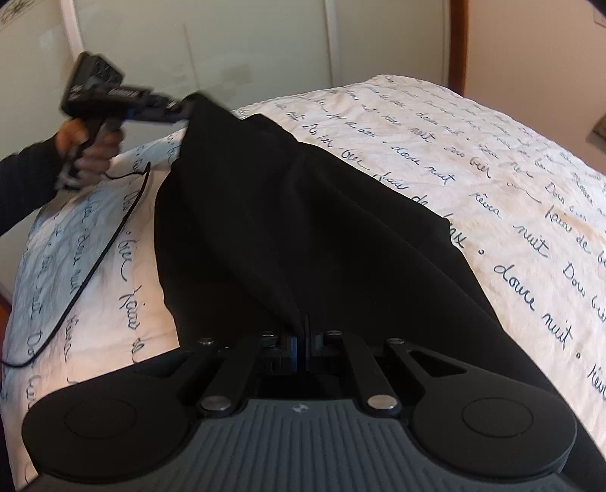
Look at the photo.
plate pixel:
Plate not found.
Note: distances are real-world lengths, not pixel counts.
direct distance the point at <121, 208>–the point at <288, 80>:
0.725 meters.
